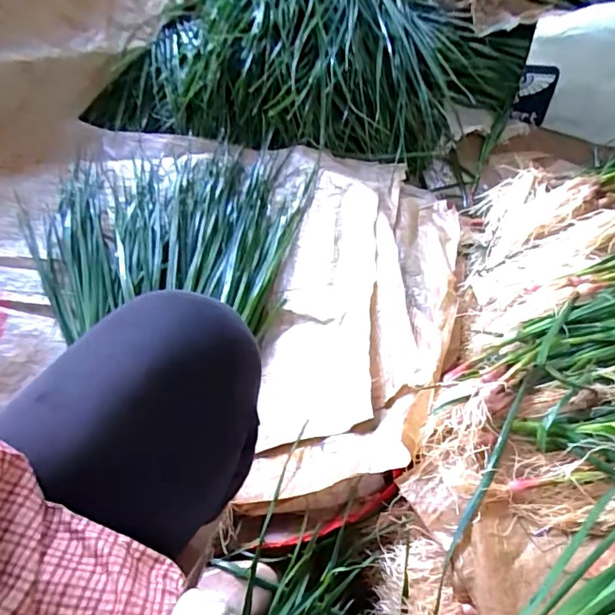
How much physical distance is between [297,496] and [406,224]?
480 millimetres

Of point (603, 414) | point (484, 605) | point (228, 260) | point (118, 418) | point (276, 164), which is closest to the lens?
point (118, 418)

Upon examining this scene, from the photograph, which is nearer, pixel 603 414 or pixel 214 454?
pixel 214 454

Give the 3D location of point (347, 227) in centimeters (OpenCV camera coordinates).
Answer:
(6.6, -11.5, 82.0)

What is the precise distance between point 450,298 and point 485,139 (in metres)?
0.531

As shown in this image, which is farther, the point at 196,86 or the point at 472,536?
the point at 196,86

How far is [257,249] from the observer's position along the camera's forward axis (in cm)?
83.7

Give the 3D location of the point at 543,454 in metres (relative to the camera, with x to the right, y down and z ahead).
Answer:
(0.231, 0.144, 0.465)

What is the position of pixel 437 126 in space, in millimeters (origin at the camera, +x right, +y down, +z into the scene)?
(258, -341, 1053)

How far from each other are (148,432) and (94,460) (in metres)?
0.038

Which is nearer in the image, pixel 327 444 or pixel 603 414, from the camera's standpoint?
pixel 603 414

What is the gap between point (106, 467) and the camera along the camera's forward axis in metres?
0.341

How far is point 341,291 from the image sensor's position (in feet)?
2.488

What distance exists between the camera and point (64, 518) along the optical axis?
1.026 feet

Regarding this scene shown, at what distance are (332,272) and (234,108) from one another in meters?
0.374

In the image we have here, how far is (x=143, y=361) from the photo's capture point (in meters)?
0.357

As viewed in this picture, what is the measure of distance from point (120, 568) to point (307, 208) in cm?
67.4

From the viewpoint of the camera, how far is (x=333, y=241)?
824mm

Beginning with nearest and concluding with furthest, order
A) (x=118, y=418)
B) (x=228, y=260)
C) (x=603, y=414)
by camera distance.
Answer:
(x=118, y=418), (x=603, y=414), (x=228, y=260)

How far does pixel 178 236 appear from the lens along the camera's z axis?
32.93 inches

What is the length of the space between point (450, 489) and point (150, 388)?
288 mm

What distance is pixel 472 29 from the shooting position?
1.077m

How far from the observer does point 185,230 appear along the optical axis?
84.9 cm
